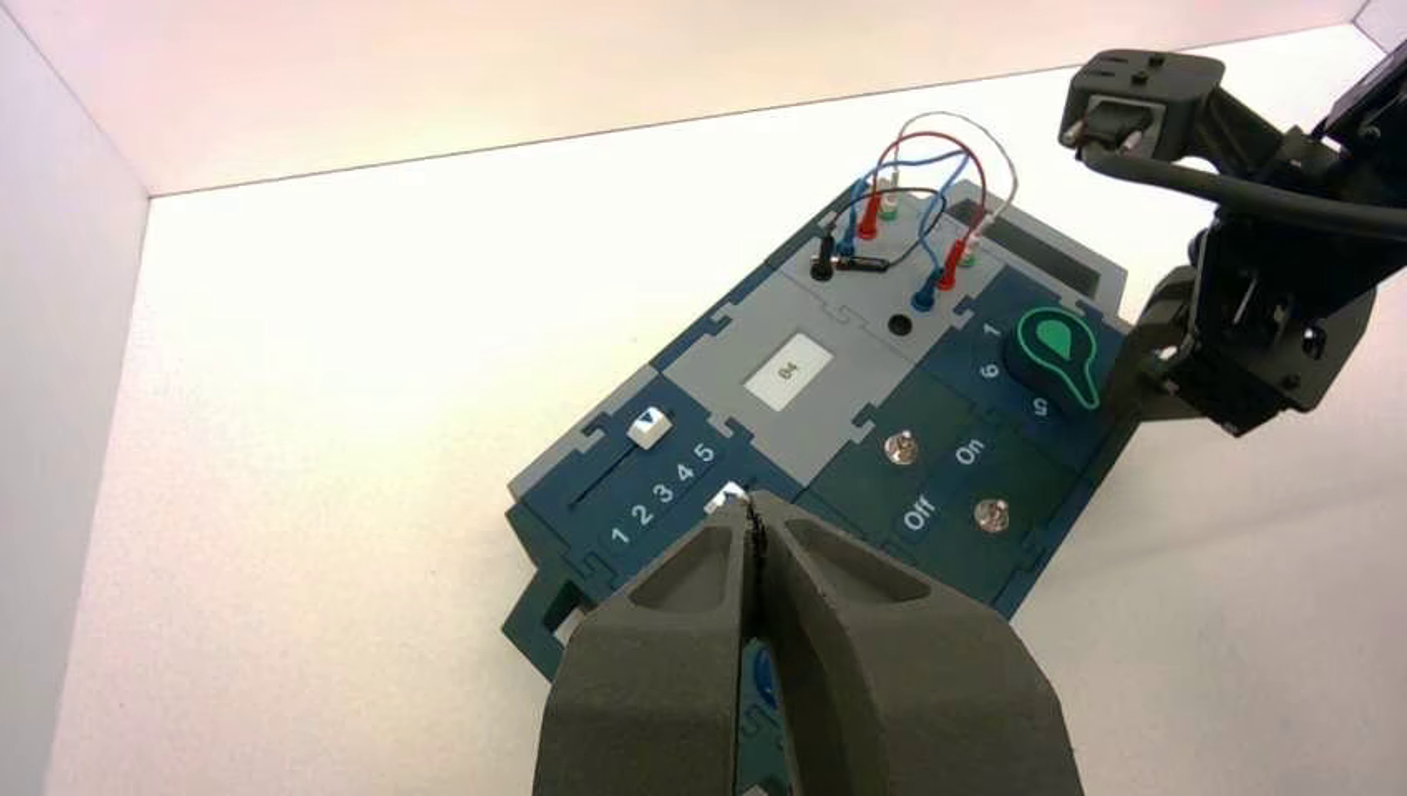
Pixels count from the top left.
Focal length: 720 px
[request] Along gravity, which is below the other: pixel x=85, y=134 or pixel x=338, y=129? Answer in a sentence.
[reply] Pixel x=338, y=129 is lower.
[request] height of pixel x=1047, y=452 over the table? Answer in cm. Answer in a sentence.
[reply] Its height is 8.8 centimetres.
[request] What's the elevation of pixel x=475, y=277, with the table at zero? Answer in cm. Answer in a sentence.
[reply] It's 0.0 centimetres up.
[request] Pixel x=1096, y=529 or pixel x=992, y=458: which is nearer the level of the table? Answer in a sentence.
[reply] It's pixel x=1096, y=529.
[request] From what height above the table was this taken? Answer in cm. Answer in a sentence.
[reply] The camera is at 41.5 centimetres.
